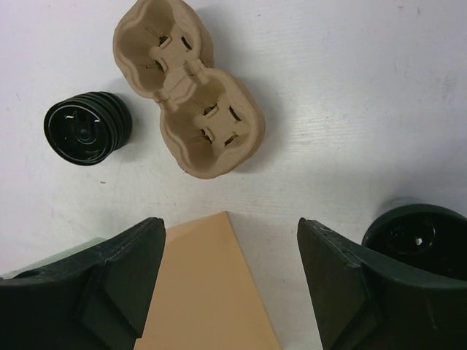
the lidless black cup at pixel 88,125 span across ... 0.113 m
